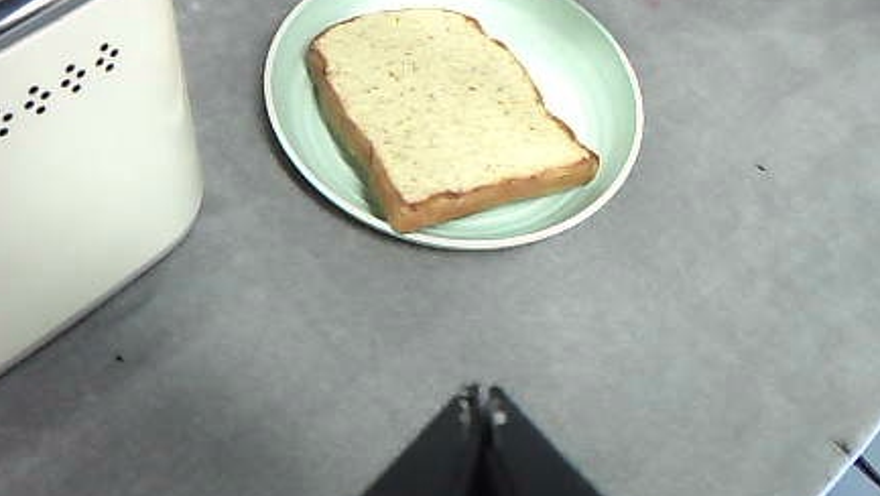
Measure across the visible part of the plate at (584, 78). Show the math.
Physical size ~ 20.0 cm
Edge pixels: (267, 102), (641, 102)
Size in the image = 641 - 267 = 374 px
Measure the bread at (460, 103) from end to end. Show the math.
Physical size ~ 11.0 cm
Edge pixels: (342, 143), (531, 80)
Size in the image = sqrt((531 - 342)**2 + (143 - 80)**2) = 199 px
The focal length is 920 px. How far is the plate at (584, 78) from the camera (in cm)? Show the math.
Distance = focal length * physical size / size in the image = 920 * 20.0 / 374 = 49.2 cm
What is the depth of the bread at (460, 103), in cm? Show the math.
Distance = focal length * physical size / size in the image = 920 * 11.0 / 199 = 50.9 cm
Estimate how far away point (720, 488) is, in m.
0.404
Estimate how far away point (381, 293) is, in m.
0.435
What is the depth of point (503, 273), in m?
0.452
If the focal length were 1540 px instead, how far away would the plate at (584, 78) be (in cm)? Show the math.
Distance = focal length * physical size / size in the image = 1540 * 20.0 / 374 = 82.4 cm
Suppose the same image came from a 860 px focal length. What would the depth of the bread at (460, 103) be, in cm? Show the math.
Distance = focal length * physical size / size in the image = 860 * 11.0 / 199 = 47.5 cm
